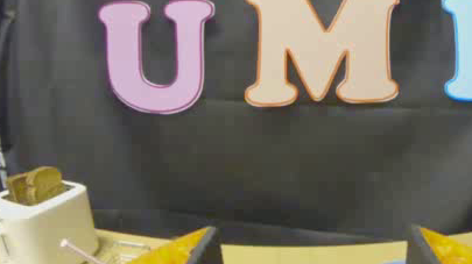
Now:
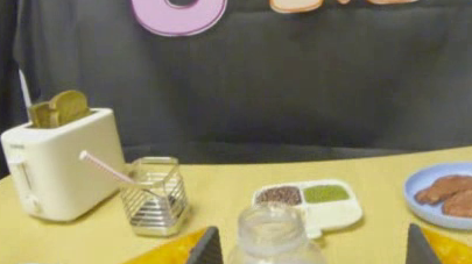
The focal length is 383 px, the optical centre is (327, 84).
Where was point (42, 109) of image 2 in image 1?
[19, 182]
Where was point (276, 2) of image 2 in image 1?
[251, 95]
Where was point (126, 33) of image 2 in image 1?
[101, 101]
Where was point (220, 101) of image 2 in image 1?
[190, 181]
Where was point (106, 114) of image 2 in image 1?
[80, 191]
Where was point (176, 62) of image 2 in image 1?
[149, 136]
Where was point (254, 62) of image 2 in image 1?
[225, 147]
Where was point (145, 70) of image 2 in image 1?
[117, 139]
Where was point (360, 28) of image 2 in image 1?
[331, 123]
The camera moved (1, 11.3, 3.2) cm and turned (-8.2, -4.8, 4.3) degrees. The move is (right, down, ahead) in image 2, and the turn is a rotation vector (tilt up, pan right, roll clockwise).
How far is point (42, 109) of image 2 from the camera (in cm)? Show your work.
Same point in image 1: (19, 182)
Lens distortion: too large to triangulate
Depth ≈ 50.9 cm
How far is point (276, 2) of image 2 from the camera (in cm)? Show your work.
Same point in image 1: (251, 95)
Lens distortion: too large to triangulate
Depth ≈ 80.5 cm
